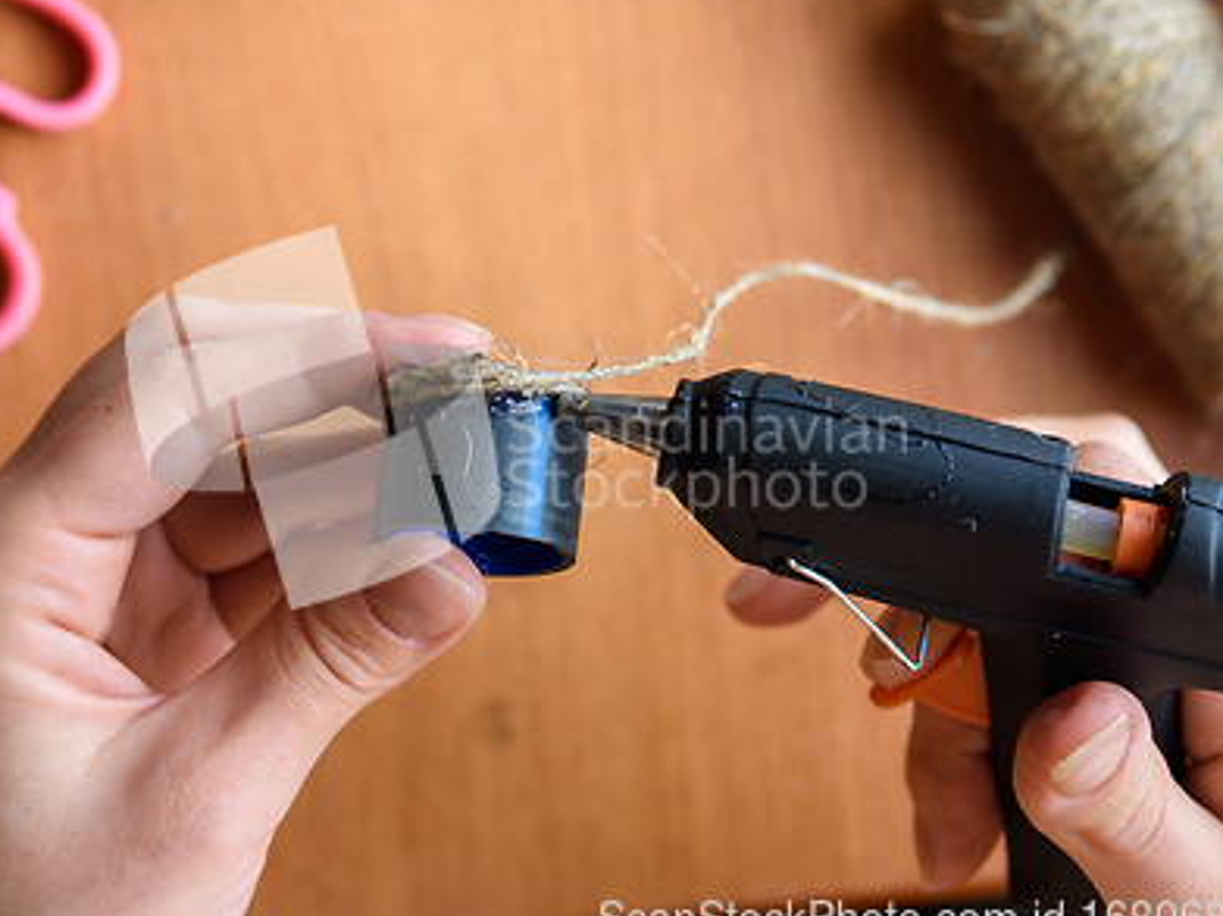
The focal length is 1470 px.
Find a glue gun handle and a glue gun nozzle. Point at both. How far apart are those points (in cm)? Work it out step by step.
Glue gun handle: pixel (1008, 717), depth ≈ 24.4 cm
Glue gun nozzle: pixel (620, 420), depth ≈ 21.6 cm
Offset across the image ≈ 8.3 cm
Depth offset = 24.4 − 21.6 = 2.8 cm
Straight-line distance = √(offset across the image² + depth offset²) = √(8.3² + 2.8²) = 8.8 cm
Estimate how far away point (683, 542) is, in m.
0.33
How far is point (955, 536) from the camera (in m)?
0.20
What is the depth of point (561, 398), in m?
0.22
